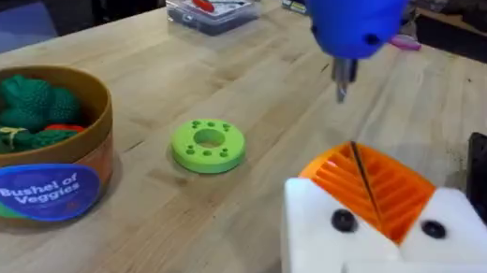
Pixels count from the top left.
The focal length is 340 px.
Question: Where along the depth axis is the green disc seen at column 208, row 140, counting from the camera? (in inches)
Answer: Around 16.9 inches

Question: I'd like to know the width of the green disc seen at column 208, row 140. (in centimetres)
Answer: Around 8.6 centimetres

